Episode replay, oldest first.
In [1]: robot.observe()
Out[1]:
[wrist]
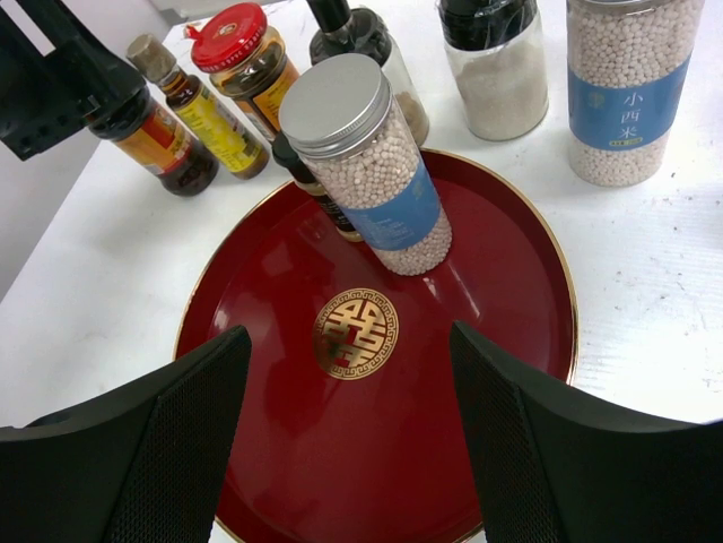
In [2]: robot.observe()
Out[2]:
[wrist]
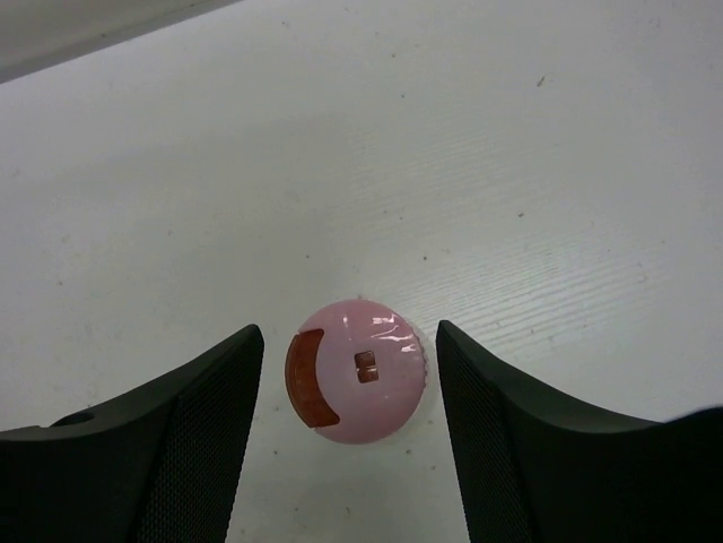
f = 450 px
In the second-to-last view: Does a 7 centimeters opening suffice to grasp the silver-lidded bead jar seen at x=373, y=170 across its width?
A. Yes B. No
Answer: A
